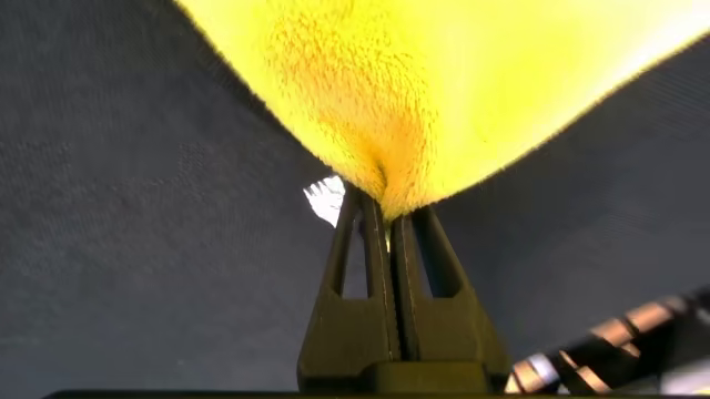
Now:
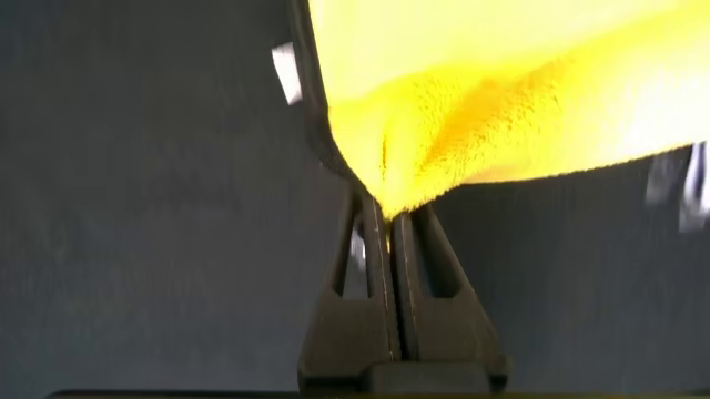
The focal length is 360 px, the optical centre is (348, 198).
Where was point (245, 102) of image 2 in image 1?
[34, 43]
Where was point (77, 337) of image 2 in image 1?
[47, 380]
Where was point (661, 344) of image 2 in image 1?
out of view
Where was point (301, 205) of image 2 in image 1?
[216, 176]
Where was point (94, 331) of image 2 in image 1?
[61, 371]
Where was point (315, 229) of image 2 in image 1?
[253, 201]
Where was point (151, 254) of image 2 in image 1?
[61, 287]
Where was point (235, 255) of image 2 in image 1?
[165, 259]
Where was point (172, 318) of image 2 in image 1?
[136, 339]
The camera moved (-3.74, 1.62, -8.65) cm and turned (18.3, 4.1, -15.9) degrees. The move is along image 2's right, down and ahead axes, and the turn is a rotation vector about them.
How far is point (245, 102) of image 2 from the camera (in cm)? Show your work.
In image 1: (34, 43)
Lens distortion: small
Without the rotation = (34, 43) rotated by (-18.3, -4.1, 15.9) degrees = (64, 84)
Parallax in x = 64 - 245 = -181 px
Pixels from centre = 64 - 348 = -284 px
Depth = (focal length * move right - pixels from centre * move ahead) / parallax = (360 * (-3.74) - (-284) * (-8.65)) / (-181) = (-1346.4 - 2456.6) / (-181) = -3803 / (-181) = 21.0 cm
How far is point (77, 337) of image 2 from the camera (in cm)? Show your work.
In image 1: (47, 380)
Lens distortion: small
Without the rotation = (47, 380) rotated by (-18.3, -4.1, 15.9) degrees = (-145, 446)
Parallax in x = -145 - 77 = -222 px
Pixels from centre = -145 - 348 = -493 px
Depth = (focal length * move right - pixels from centre * move ahead) / parallax = (360 * (-3.74) - (-493) * (-8.65)) / (-222) = (-1346.4 - 4264.45) / (-222) = -5610.85 / (-222) = 25.3 cm
